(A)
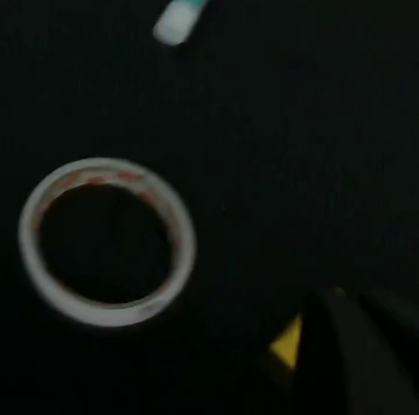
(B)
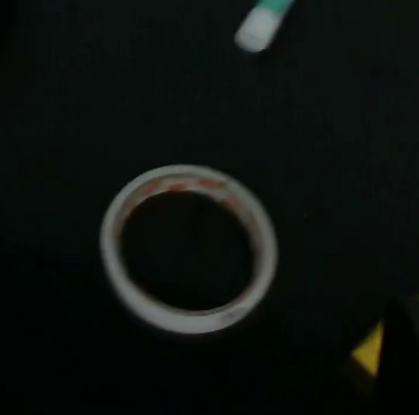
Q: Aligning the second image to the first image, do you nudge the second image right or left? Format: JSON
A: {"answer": "left"}
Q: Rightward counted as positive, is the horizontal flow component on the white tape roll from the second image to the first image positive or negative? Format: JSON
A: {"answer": "negative"}
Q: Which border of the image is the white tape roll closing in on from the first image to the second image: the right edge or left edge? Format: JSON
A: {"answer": "right edge"}
